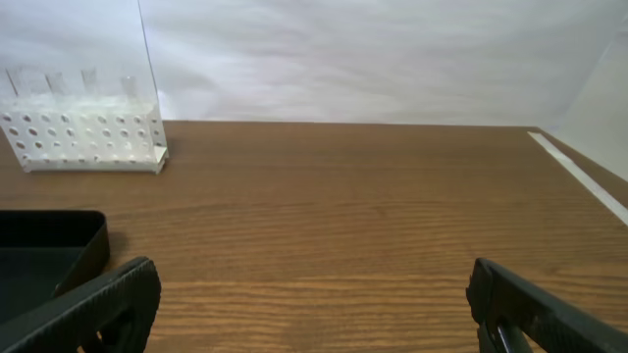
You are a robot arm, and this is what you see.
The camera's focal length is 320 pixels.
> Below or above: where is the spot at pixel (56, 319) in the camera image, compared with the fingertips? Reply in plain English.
In the camera image, the spot at pixel (56, 319) is below the fingertips.
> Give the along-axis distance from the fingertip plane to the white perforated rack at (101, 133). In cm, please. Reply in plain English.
Along the gripper's pointing direction, the white perforated rack at (101, 133) lies ahead of the fingertips by 29.0 centimeters.
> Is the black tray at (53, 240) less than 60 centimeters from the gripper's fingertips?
Yes.
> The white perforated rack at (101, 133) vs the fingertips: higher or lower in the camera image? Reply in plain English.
The white perforated rack at (101, 133) is higher in the camera image.
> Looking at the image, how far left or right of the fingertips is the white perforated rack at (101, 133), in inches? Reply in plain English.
The left/right displacement of the white perforated rack at (101, 133) relative to the tool tip is 11.6 inches to the left.
